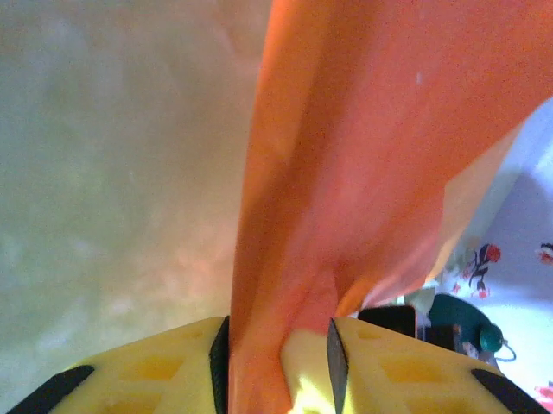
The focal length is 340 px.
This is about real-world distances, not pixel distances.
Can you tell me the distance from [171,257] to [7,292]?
40mm

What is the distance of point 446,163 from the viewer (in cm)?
20.6

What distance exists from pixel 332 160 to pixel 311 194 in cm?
1.5

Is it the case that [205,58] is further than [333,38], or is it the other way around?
[333,38]

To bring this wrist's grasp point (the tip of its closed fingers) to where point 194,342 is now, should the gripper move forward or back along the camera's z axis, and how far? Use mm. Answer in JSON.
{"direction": "back", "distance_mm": 21}

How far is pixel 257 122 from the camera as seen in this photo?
0.336ft

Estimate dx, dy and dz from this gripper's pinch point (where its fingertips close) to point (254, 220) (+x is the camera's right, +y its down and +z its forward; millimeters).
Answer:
(-9, -25, 24)

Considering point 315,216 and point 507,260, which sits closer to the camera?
point 315,216

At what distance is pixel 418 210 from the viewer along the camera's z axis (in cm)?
21.1

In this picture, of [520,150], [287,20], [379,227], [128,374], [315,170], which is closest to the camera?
[128,374]

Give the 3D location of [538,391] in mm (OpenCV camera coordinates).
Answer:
(435, 307, 560)

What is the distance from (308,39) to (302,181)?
47 mm

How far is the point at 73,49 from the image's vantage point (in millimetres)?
63

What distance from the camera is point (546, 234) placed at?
0.558m

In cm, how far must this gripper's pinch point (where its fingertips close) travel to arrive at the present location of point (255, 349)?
4.0

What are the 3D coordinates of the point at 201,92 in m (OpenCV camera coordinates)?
(-0.019, -0.029, 0.085)

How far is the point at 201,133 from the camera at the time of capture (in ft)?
0.298

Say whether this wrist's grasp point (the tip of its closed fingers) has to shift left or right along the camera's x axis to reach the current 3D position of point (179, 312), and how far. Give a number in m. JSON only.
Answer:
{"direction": "left", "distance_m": 0.035}

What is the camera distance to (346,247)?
171mm

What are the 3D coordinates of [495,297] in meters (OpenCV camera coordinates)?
(0.392, 0.162, 0.601)

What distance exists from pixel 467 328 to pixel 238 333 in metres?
0.410

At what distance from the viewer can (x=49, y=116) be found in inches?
2.56

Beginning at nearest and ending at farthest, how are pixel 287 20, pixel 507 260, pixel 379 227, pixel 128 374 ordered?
pixel 128 374
pixel 287 20
pixel 379 227
pixel 507 260

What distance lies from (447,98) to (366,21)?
0.084 m

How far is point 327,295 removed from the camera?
0.572 ft

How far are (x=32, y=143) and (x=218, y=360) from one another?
59 mm

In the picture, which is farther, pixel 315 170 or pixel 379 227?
pixel 379 227
